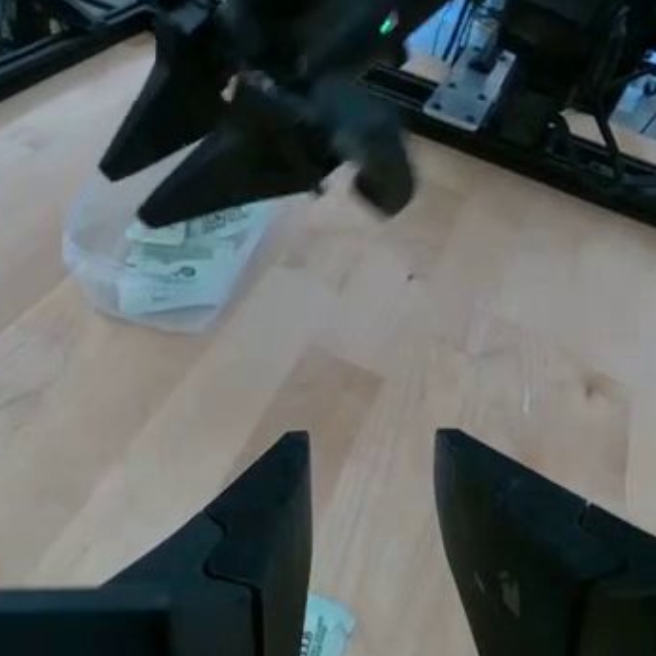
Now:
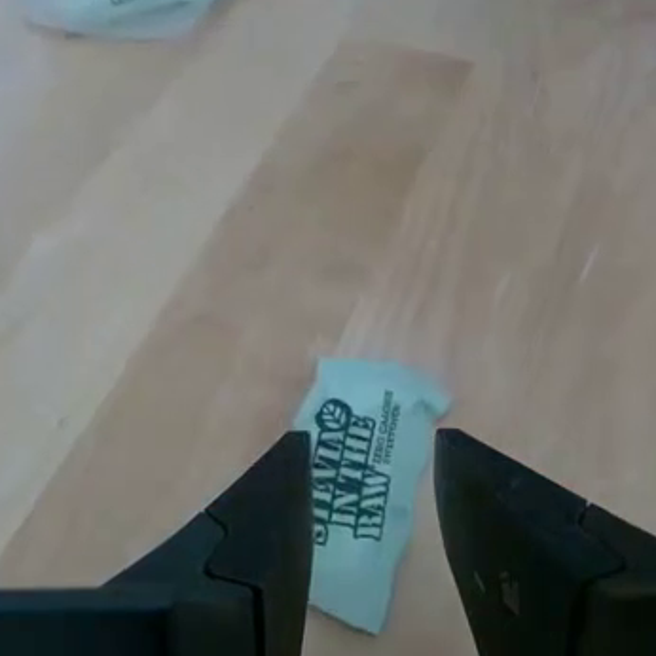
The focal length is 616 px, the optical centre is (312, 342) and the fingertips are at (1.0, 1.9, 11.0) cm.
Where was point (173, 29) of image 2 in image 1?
[195, 327]
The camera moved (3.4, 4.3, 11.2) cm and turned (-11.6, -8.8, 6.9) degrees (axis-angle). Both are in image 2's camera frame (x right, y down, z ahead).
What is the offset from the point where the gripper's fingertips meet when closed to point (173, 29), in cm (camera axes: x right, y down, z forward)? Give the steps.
In image 1: (195, 327)
Lens distortion: small
With the camera's turn undone = (195, 327) rotated by (11.6, 8.8, -6.9) degrees = (281, 210)
Shift in y = 210 − 29 = 181 px
Pixels from centre = 210 − 342 = -132 px
Depth = (focal length × move down − pixels from centre × move ahead) / shift = (616 × 4.3 − (-132) × 11.2) / 181 = (2648.8 − (-1478.4)) / 181 = 4127.2 / 181 = 22.8 cm
Right of the camera = (x − centre x) × depth / focal length = (173 − 312) × 22.8 / 616 = -5.1 cm
Down from the camera = (y − centre y) × depth / focal length = (29 − 342) × 22.8 / 616 = -11.6 cm
Offset = (right, down, depth) − fingertips = (-5.1, -11.6, 22.8) − (1.0, 1.9, 11.0) = (-6.1, -13.5, 11.8) cm
Is that point where the fingertips would close? no
